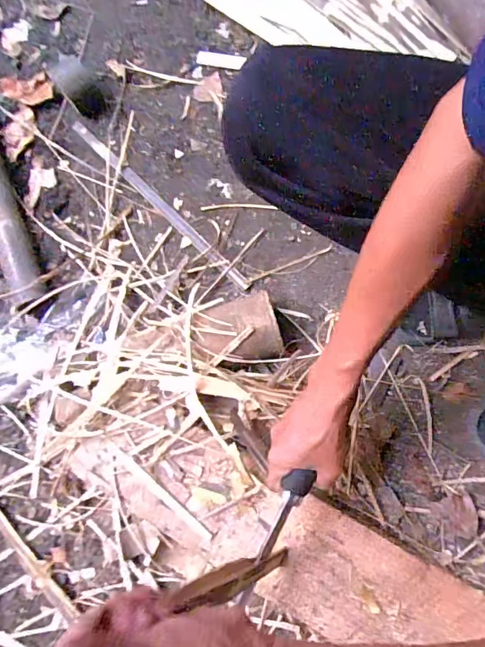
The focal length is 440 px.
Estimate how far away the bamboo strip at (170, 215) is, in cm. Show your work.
Opposite edges: (71, 120), (247, 289)
Physical size ≈ 35.8 cm
Apparent size = sqrt((247 - 71)^2 + (289 - 120)^2) = 244 px
Depth = focal length * physical size / apparent size = 440 * 35.8 / 244 = 64.6 cm
